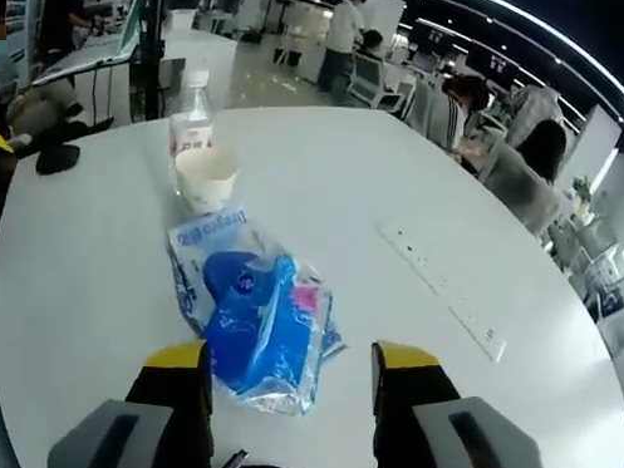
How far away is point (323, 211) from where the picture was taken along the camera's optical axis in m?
0.40

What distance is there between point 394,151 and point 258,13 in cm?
550.5

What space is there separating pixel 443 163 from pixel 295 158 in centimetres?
52.1

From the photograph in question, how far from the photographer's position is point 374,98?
2381mm

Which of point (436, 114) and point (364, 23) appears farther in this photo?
point (364, 23)

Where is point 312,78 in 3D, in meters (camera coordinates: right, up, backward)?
(0.041, 2.495, -3.748)

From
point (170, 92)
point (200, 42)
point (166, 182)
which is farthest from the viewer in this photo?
point (170, 92)

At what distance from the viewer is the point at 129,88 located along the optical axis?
4.074 feet

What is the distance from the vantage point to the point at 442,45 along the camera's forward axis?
2303 millimetres

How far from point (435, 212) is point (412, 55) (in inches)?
130.19

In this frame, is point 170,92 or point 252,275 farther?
point 170,92

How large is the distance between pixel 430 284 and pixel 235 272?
0.27 metres

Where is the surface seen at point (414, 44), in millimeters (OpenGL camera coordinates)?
(1374, 2401, -2578)

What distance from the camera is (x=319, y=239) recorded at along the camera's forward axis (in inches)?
14.07

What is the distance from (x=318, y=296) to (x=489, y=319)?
12.00 inches

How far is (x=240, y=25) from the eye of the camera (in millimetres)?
3982

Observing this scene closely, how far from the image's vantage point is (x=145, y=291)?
0.23 metres

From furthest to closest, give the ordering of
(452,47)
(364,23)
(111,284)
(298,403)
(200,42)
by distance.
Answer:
(364,23) → (452,47) → (200,42) → (111,284) → (298,403)

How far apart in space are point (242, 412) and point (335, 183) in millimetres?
383

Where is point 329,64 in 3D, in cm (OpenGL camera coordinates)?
(27.2, 222.6, -298.8)

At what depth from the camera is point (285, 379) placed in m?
0.17

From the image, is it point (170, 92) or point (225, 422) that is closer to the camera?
point (225, 422)

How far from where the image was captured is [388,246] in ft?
1.28
